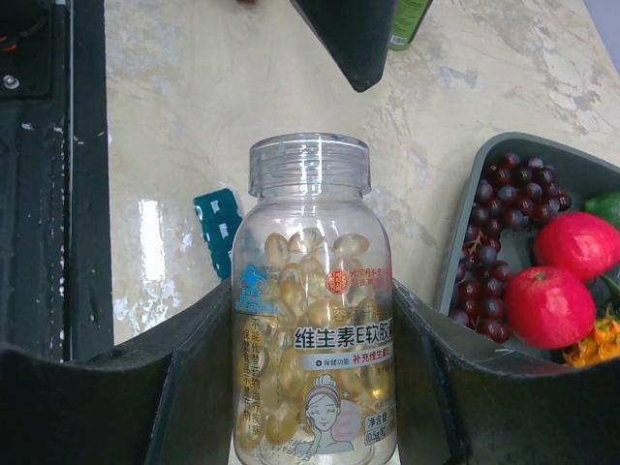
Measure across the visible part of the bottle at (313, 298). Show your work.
Actual span ~ 4.6 cm
Opposite edges: (233, 300), (391, 298)
Span in pixels = sqrt((391 - 233)**2 + (300 - 298)**2) = 158 px
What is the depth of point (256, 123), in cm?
43.8
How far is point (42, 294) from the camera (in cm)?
34.6
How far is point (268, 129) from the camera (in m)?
0.44
